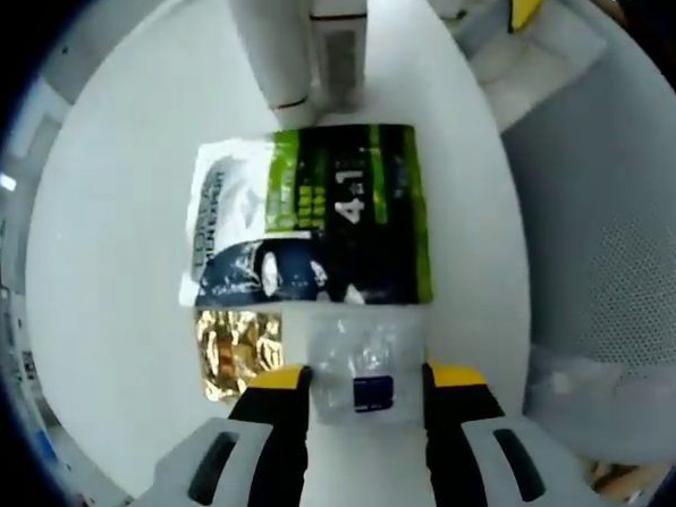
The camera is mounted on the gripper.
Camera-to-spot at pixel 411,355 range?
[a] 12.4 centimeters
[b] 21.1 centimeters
a
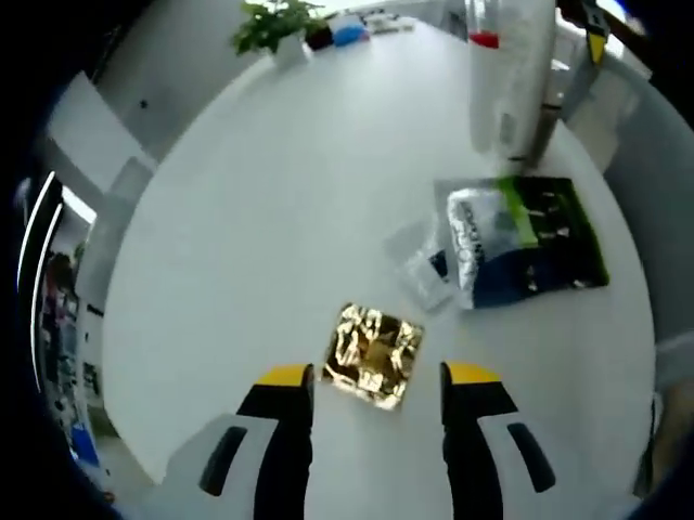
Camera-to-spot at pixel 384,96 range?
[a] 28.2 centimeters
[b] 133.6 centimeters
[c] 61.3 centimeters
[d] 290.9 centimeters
a
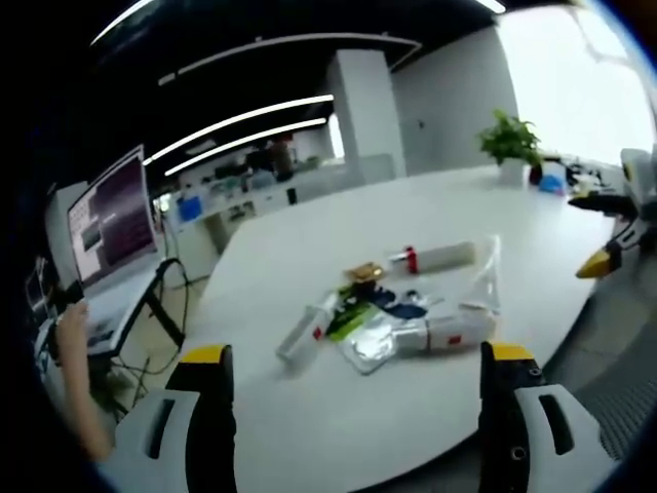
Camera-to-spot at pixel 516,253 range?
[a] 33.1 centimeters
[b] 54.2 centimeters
a
